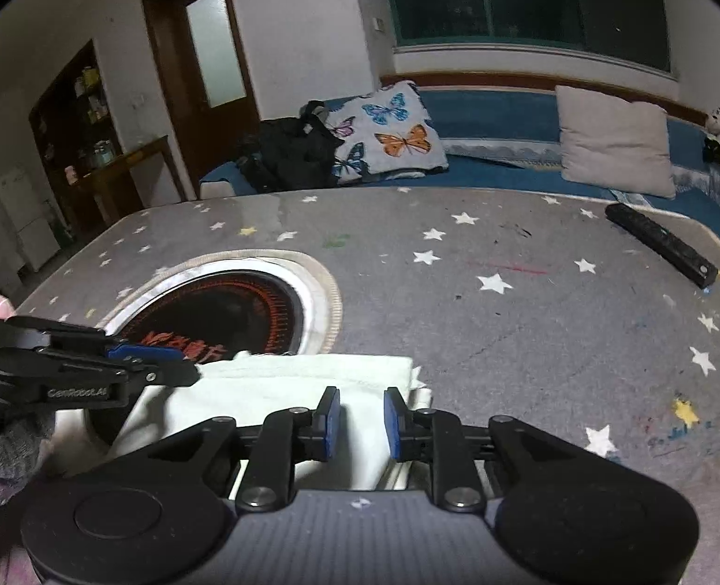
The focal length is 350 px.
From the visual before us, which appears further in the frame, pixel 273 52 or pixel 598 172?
pixel 273 52

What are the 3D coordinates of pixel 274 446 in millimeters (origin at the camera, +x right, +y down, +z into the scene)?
(-20, 36, 74)

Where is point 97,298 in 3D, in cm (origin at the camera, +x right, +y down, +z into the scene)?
(-37.2, 0.3, 38.7)

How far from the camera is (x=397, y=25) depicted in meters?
1.94

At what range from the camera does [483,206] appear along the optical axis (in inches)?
15.48

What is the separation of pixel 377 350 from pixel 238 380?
0.314 ft

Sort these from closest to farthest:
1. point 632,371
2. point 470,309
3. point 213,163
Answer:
point 632,371, point 470,309, point 213,163

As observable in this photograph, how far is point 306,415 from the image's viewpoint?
9.7 centimetres

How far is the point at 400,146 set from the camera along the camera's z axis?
4.626 feet

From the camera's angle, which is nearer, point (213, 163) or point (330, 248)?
point (330, 248)

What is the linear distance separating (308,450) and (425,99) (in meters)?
1.75

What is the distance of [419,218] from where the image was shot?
15.26 inches

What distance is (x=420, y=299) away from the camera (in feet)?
0.89

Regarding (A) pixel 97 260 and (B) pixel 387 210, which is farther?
(A) pixel 97 260

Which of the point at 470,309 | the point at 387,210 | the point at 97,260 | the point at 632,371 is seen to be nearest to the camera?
the point at 632,371

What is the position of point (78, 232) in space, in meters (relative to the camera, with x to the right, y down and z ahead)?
(-2.633, -0.601, 2.408)

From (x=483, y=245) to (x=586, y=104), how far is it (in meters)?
1.46

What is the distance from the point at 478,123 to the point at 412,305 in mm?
1561

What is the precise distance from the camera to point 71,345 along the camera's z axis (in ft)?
0.57

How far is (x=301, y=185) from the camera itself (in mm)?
1329

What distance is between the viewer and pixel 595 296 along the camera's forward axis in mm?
237

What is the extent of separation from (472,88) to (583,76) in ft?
3.22

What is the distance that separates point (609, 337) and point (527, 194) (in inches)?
10.49
